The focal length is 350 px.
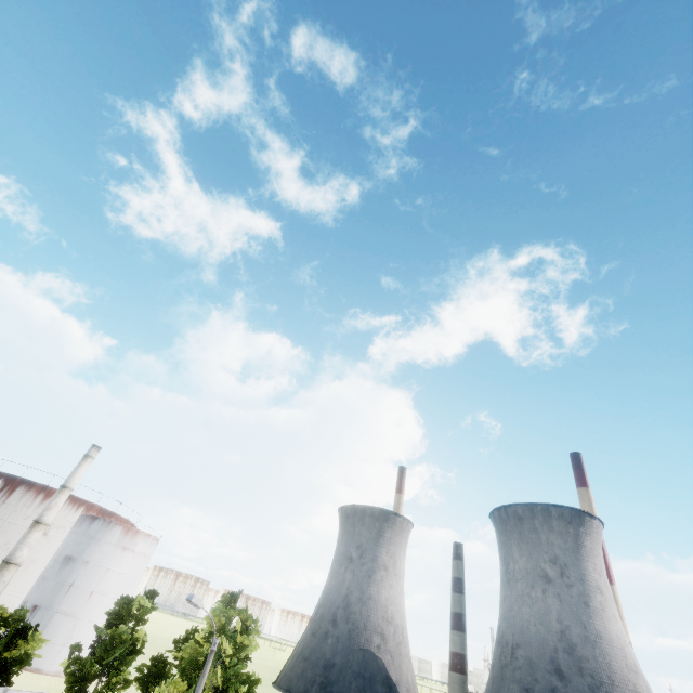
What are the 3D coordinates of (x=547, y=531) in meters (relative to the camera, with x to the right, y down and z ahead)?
(44.13, 40.56, 76.12)

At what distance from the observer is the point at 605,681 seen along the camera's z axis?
191 feet

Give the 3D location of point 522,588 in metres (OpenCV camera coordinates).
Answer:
(36.85, 50.68, 72.56)

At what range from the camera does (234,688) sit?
19172mm

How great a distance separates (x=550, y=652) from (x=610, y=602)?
56.7 ft

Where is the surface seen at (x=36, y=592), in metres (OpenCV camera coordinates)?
(-42.58, 33.81, 47.56)

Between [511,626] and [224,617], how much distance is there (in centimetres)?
7376

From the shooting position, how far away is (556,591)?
6888 centimetres

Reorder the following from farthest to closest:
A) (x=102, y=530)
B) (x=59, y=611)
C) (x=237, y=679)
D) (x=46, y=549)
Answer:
(x=46, y=549), (x=102, y=530), (x=59, y=611), (x=237, y=679)

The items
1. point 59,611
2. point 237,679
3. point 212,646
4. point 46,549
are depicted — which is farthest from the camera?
point 46,549

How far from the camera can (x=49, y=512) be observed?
4759 centimetres

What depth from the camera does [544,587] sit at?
70188mm

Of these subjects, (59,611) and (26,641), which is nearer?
(26,641)

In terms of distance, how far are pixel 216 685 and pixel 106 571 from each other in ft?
144

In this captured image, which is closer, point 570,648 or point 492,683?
point 570,648

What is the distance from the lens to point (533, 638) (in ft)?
215

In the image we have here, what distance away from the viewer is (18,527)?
7081 centimetres

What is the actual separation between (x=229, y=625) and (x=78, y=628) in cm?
4396

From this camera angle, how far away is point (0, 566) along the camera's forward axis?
141 ft

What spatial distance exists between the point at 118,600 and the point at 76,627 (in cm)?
3108

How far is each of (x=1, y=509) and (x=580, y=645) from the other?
11499cm

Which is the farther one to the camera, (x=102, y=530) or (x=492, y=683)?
(x=492, y=683)

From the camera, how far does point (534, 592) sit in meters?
70.6
